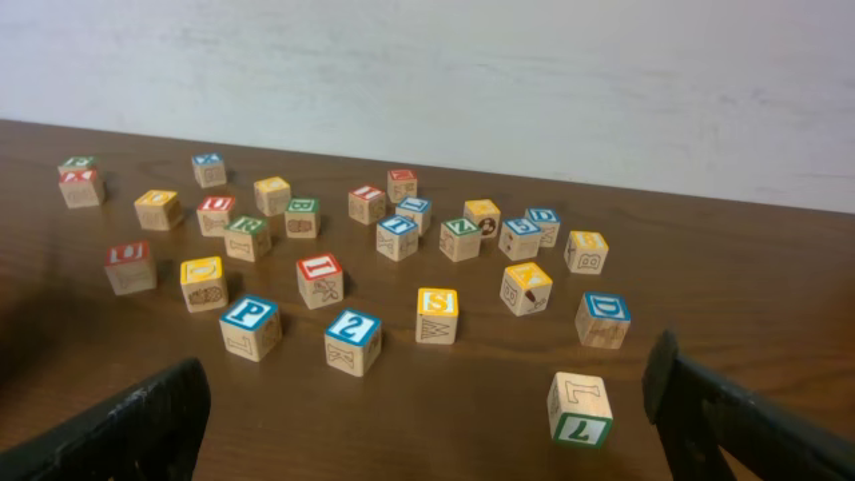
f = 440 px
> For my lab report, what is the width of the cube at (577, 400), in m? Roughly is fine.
I'd put it at 0.04 m.
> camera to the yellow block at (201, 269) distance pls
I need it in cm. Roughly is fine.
Depth: 34 cm.
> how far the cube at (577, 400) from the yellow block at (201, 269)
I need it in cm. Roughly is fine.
Roughly 29 cm.
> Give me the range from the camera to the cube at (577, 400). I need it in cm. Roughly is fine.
I'd say 26 cm.
